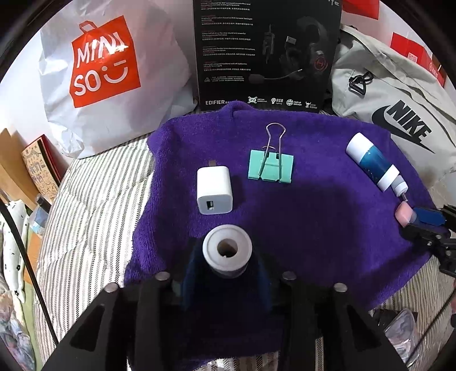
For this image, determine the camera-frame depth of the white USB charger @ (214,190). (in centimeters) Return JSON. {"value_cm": 12.5}
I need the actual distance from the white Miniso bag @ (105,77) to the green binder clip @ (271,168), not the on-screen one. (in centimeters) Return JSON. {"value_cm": 18.9}
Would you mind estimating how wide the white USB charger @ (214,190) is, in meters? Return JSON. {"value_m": 0.026}
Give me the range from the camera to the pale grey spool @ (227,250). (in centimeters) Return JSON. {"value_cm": 10.7}
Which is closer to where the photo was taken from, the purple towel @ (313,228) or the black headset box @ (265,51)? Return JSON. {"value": "purple towel"}
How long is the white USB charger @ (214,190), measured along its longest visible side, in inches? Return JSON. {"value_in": 1.5}
